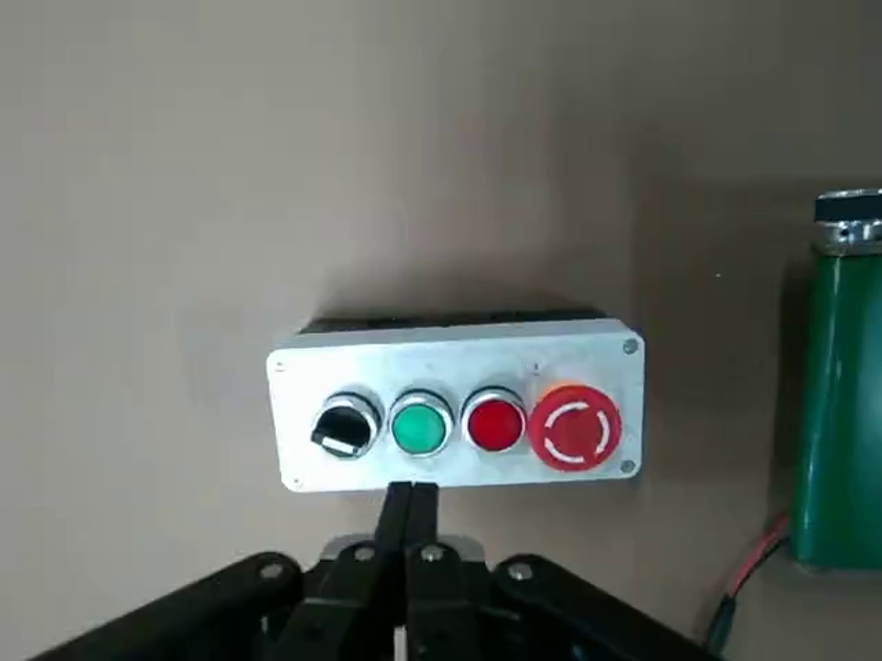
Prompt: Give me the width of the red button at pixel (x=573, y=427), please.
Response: In reality, the red button at pixel (x=573, y=427) is 38 millimeters wide.

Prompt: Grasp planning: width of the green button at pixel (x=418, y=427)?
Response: Edge to edge, the green button at pixel (x=418, y=427) spans 23 millimeters.

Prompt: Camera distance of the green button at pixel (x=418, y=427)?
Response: The green button at pixel (x=418, y=427) lies at roughly 233 millimeters from the camera.

